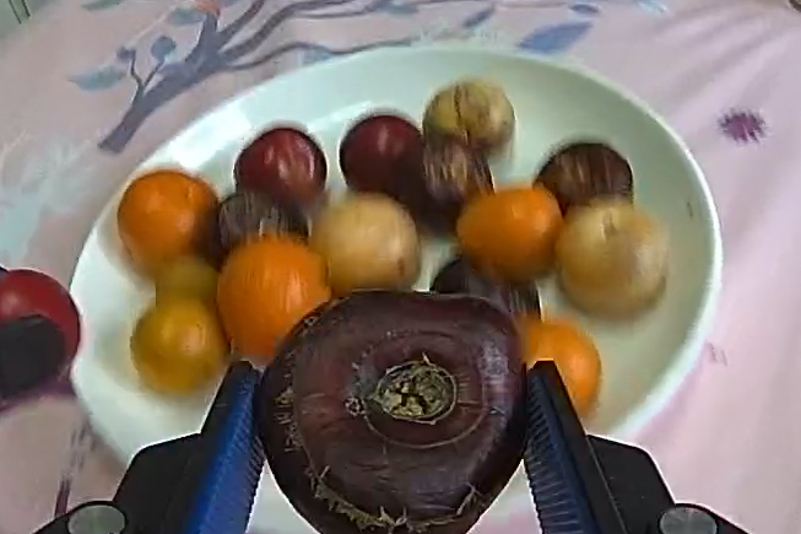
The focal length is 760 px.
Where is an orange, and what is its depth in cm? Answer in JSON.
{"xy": [271, 287], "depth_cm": 26.0}
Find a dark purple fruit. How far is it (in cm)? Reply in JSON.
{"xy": [388, 404], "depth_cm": 10.6}
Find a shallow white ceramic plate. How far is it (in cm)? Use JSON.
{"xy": [558, 100], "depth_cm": 34.4}
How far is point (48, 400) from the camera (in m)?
0.293
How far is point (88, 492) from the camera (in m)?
0.256
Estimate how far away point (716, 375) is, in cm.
24.9
